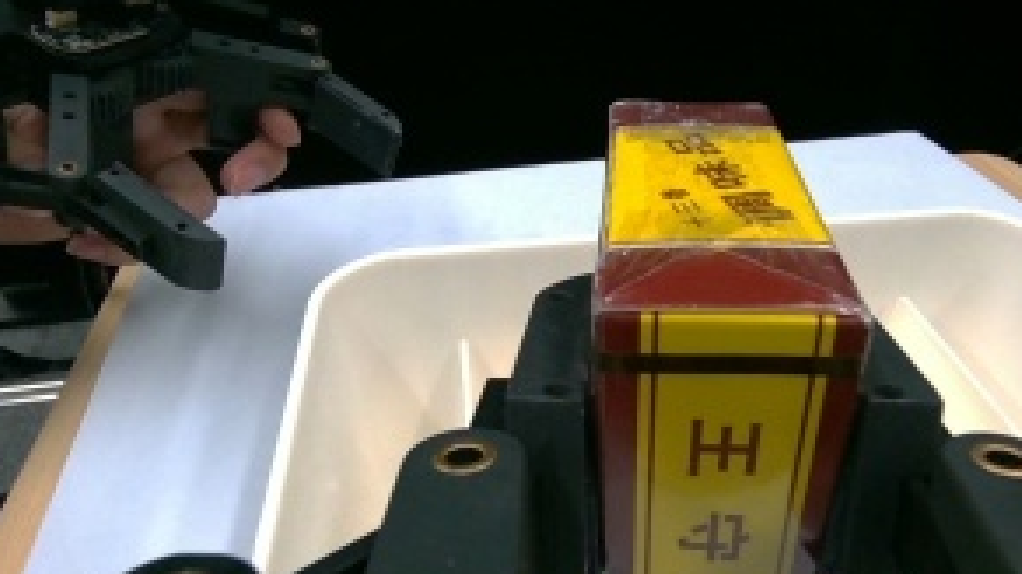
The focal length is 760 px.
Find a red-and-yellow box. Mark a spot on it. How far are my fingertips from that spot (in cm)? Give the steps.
Where the fingertips would meet: at (680, 339), depth ≈ 11.0 cm
Red-and-yellow box: at (733, 313), depth ≈ 7.2 cm
Forward = object depth - fingertip depth = 7.2 - 11.0 = -3.8 cm
Right of the fingertips ≈ 0.2 cm
Down from the fingertips ≈ -0.4 cm
Distance = sqrt(forward^2 + right^2 + down^2) = sqrt((-3.8)^2 + 0.2^2 + (-0.4)^2) = 3.8 cm
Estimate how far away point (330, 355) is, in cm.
21.1
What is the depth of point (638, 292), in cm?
7.4
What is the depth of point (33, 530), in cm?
25.6
